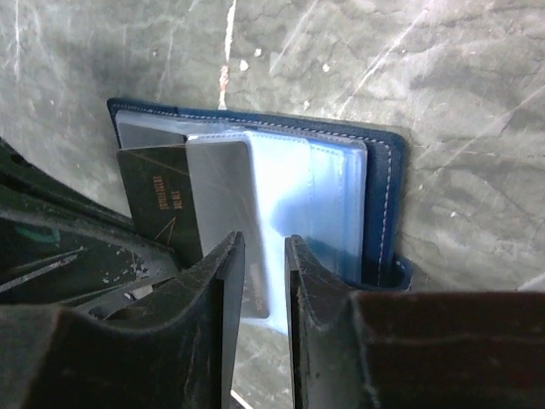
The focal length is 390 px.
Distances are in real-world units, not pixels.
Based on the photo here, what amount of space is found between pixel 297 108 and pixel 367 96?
1.09 inches

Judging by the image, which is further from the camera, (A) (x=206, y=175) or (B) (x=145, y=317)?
(A) (x=206, y=175)

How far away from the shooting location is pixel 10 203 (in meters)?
0.149

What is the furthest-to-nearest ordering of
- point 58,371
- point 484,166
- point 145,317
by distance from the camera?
point 484,166 > point 145,317 > point 58,371

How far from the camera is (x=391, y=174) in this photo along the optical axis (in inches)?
4.74

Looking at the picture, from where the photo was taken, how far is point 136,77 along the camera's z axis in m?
0.190

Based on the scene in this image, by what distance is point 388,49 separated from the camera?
0.364ft

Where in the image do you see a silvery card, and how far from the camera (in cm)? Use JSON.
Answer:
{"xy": [220, 196], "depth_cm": 15.4}

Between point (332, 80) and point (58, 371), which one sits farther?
point (332, 80)

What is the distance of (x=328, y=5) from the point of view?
117mm

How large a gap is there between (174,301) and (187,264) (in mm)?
97

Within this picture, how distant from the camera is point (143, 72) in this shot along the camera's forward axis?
0.186 m

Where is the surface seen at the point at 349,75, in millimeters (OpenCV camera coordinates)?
(24, -41, 121)

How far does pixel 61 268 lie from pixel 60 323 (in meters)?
0.153

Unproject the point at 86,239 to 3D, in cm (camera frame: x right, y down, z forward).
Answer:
(-7.7, 1.5, 16.3)

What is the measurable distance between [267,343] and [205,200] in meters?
0.092

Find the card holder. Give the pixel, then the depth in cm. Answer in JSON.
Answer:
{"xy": [383, 196], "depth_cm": 12.4}

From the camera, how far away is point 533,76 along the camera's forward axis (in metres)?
0.092

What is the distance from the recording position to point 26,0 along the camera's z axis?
0.230 m
